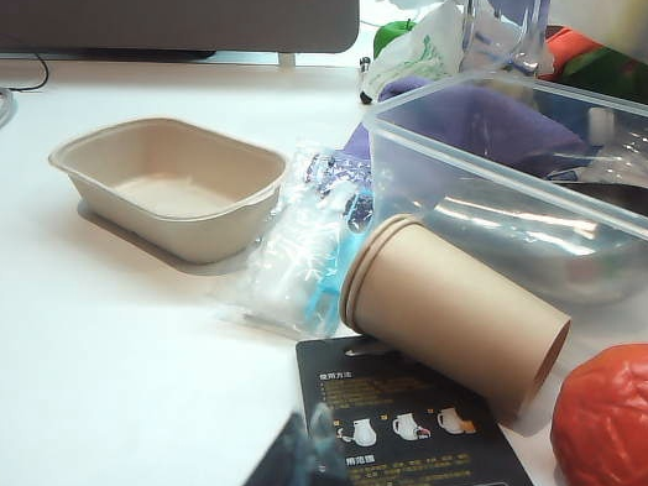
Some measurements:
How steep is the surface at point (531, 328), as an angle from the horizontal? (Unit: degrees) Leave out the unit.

22

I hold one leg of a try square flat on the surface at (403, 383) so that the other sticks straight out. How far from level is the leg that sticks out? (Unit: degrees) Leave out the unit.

87

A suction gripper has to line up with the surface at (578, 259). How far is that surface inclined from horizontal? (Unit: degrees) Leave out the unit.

73

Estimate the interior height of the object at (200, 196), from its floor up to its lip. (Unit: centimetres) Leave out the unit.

4.7

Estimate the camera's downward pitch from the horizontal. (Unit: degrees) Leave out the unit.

34

